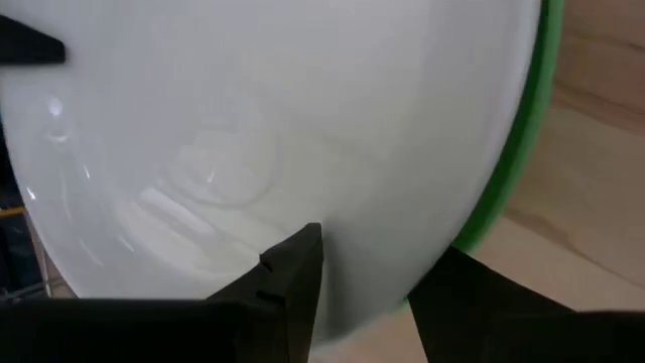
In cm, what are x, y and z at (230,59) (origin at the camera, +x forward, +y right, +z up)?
(13.9, -4.1, 5.3)

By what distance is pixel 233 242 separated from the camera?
14.2 centimetres

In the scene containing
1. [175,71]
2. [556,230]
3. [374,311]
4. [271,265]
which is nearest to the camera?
[271,265]

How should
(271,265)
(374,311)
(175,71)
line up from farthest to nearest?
(175,71) → (374,311) → (271,265)

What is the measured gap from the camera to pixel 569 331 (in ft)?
0.131

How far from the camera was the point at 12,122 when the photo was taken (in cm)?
16.4

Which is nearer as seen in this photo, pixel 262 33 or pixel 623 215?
pixel 623 215

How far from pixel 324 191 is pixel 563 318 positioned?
86 mm

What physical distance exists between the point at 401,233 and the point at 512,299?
0.038 m

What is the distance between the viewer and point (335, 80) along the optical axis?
0.377 ft

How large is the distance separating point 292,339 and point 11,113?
0.637ft

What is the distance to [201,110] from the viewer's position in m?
0.149

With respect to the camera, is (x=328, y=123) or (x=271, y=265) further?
(x=328, y=123)

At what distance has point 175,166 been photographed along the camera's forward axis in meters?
0.155

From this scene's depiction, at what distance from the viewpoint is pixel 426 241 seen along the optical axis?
89 mm

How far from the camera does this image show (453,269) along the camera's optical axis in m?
0.073

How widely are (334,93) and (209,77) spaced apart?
0.064m

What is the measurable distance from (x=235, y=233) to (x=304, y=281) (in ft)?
0.249

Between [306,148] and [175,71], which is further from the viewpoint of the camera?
[175,71]

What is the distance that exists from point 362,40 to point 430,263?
0.241 feet

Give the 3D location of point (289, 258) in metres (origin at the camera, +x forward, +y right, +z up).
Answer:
(0.079, -0.009, -0.018)

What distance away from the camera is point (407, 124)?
0.322ft

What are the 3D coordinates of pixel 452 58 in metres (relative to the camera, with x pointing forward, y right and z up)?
(0.085, 0.033, 0.033)
